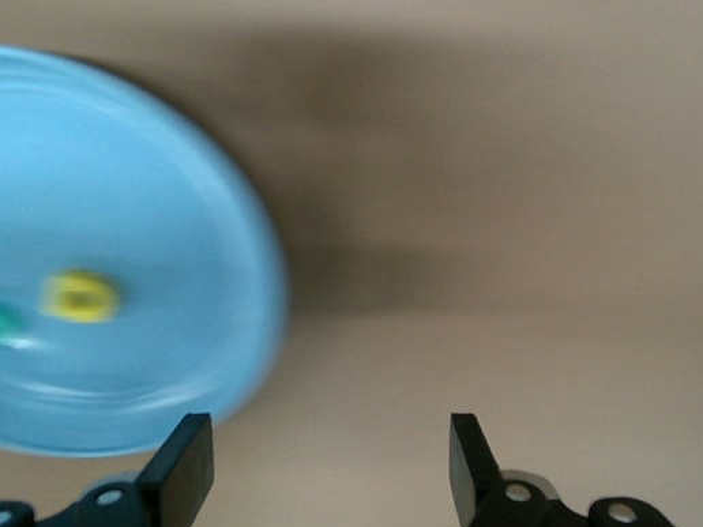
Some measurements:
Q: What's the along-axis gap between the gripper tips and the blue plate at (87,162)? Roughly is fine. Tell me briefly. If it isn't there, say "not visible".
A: About 62 millimeters along the axis.
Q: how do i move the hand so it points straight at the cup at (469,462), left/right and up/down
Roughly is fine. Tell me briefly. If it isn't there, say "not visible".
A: not visible
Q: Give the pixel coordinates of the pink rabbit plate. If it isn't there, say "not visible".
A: not visible
